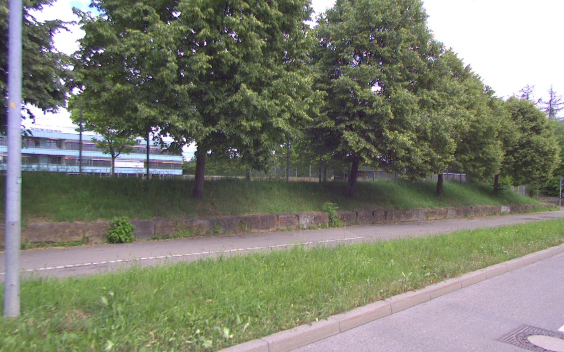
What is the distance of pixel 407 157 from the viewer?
17659 millimetres

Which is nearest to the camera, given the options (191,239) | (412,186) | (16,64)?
(16,64)

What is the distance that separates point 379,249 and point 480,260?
6.34ft

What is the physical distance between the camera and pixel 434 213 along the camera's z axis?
22.7 m

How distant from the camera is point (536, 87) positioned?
5422 centimetres

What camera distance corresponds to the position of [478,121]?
75.9ft

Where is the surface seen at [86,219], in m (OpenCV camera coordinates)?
(-5.58, 1.18, 11.20)

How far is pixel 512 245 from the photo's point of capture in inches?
353

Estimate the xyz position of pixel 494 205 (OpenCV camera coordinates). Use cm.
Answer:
(1457, 198, 2784)

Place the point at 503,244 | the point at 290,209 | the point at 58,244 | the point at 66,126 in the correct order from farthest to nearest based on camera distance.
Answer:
1. the point at 290,209
2. the point at 66,126
3. the point at 58,244
4. the point at 503,244

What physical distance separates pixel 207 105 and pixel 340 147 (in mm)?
7233

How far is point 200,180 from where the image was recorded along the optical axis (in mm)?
14703

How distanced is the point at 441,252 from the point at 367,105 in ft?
32.5

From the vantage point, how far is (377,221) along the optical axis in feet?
62.9

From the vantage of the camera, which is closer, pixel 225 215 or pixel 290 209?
pixel 225 215

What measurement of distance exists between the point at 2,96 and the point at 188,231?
20.1 feet

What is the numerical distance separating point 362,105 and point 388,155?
2.45m

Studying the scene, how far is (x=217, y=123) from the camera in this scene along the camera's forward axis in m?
11.7

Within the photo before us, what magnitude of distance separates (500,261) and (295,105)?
21.8 feet

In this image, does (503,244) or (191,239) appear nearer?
(503,244)

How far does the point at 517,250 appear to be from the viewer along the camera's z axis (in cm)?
887

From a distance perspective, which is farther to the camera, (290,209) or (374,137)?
(374,137)

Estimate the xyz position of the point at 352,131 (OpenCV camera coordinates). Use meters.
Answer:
(2.98, -1.79, 17.04)
